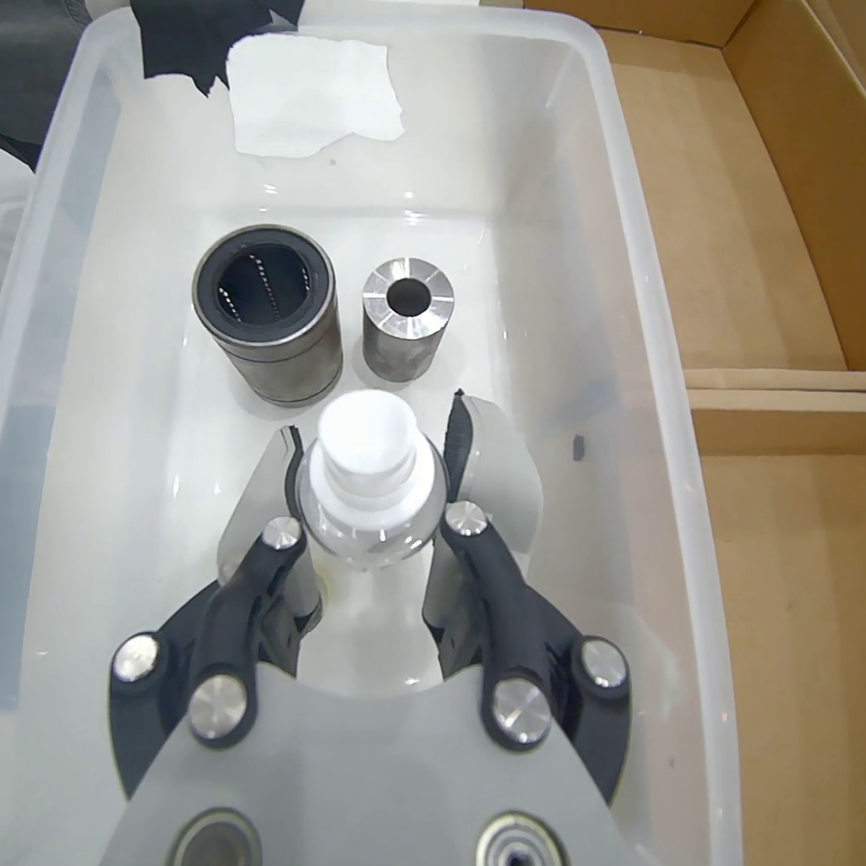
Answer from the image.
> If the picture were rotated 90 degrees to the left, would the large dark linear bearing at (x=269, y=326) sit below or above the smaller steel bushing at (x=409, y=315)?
below
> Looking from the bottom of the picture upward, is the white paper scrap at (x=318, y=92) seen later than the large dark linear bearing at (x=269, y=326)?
yes
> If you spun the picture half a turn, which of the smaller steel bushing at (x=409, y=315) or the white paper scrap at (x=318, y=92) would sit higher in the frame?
the smaller steel bushing
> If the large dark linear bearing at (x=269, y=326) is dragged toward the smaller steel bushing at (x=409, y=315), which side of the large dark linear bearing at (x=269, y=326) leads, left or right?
right
